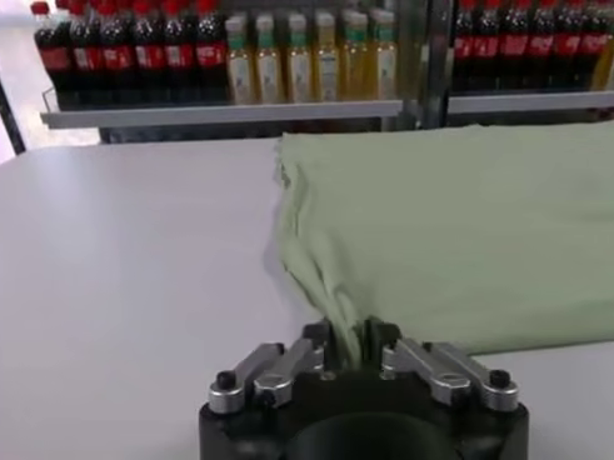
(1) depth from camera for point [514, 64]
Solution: 99.7 cm
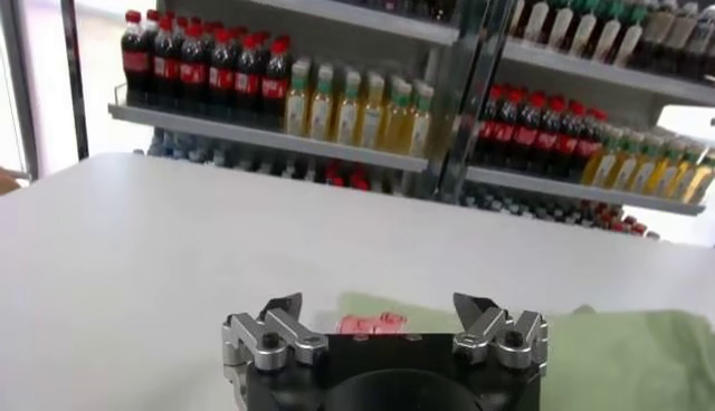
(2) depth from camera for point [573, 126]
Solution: 112.3 cm
